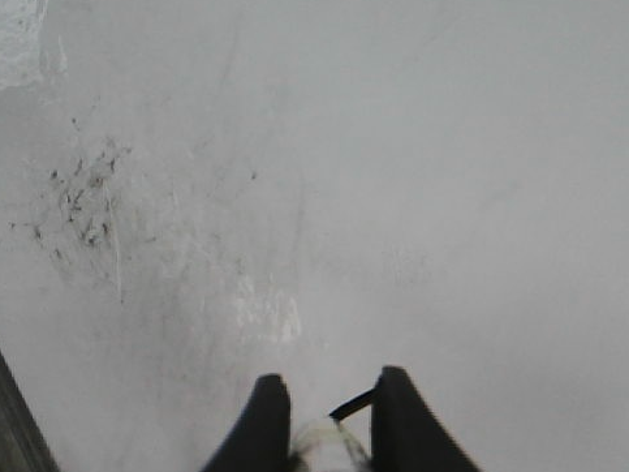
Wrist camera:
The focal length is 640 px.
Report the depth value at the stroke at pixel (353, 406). That's 9.7 centimetres.
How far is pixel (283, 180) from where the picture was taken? It's about 23.6 centimetres away.
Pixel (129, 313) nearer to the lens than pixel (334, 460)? no
